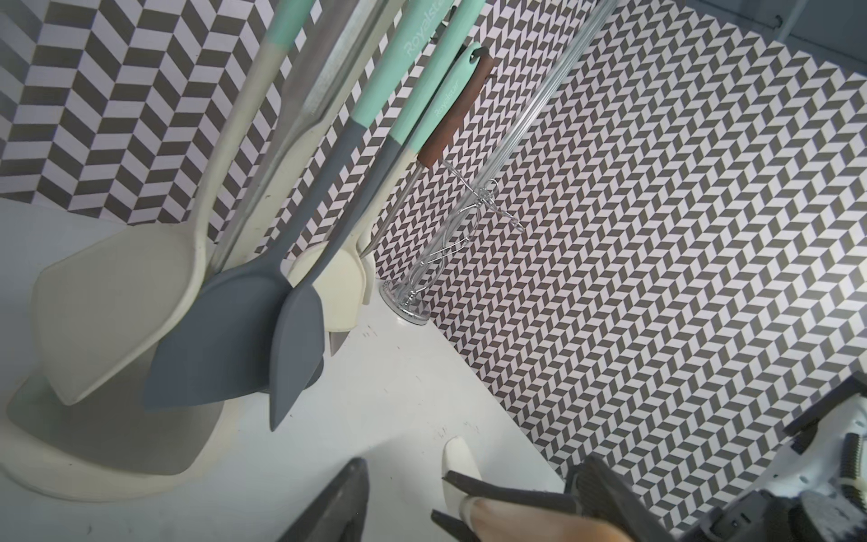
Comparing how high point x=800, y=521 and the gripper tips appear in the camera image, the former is lower.
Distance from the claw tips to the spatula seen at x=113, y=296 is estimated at 8.8 in.
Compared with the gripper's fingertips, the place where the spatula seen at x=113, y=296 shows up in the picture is higher.
